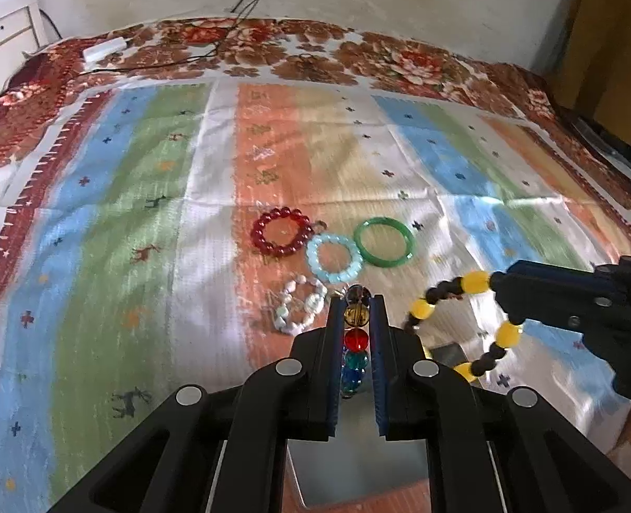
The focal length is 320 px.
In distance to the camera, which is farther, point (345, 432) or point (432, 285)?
point (432, 285)

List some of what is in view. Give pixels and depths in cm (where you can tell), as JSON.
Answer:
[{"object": "striped cloth", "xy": [140, 208], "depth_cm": 35.1}, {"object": "green bangle", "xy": [383, 242]}, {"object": "white bead bracelet", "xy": [297, 305]}, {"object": "floral bedspread", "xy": [297, 46], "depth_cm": 80.3}, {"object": "multicoloured glass-bead bracelet", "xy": [355, 344]}, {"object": "shiny metal tin", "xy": [355, 465], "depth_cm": 20.8}]

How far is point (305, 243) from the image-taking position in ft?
1.194

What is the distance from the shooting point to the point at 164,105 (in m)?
0.526

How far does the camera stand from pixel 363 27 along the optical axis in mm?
882

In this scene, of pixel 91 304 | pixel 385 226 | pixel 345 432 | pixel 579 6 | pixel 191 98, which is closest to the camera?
pixel 345 432

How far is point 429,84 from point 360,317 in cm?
95.2

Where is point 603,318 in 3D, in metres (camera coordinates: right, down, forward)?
(0.097, 0.025, 0.076)

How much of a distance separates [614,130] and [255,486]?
1267 mm

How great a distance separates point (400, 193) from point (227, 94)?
0.412 m

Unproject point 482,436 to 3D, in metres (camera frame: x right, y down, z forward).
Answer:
(0.033, 0.039, 0.053)

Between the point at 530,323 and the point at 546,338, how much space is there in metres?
0.029

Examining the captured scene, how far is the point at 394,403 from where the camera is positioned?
7.1 centimetres

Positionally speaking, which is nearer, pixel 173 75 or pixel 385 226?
pixel 385 226

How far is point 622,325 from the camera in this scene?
0.068 meters

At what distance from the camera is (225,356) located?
10.19 inches

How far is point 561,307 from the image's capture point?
9.6 cm

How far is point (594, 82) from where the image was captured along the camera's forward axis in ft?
2.321
